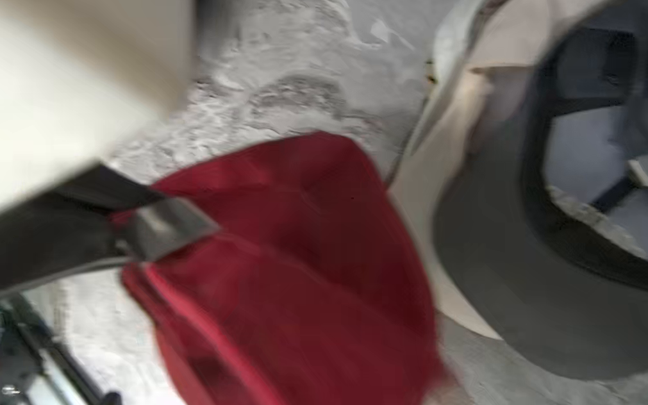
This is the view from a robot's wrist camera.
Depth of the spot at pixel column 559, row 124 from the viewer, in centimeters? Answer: 39.5 centimeters
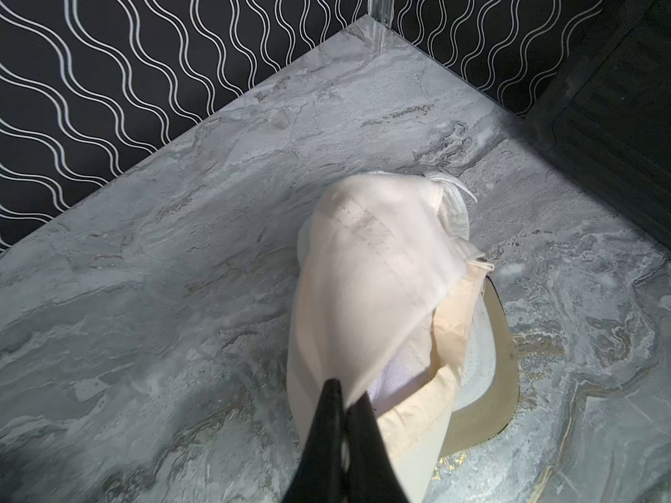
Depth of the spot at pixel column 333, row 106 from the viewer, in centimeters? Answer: 43.6 centimeters
